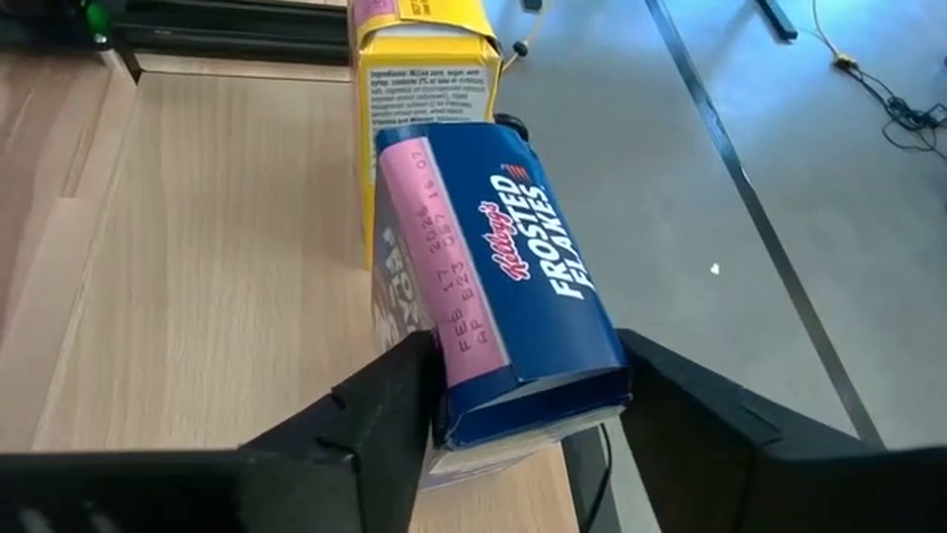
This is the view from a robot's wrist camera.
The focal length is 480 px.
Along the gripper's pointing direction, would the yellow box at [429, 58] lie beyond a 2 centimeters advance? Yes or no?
Yes.
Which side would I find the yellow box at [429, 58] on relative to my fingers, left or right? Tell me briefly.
Measured against the claw, the yellow box at [429, 58] lies left.
